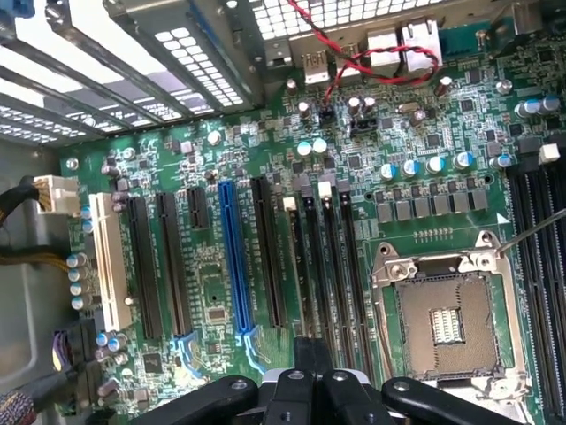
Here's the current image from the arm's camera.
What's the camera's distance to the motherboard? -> About 0.200 m
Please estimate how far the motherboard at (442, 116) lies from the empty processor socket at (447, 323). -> About 0.120 m
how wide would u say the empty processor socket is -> About 0.048 m
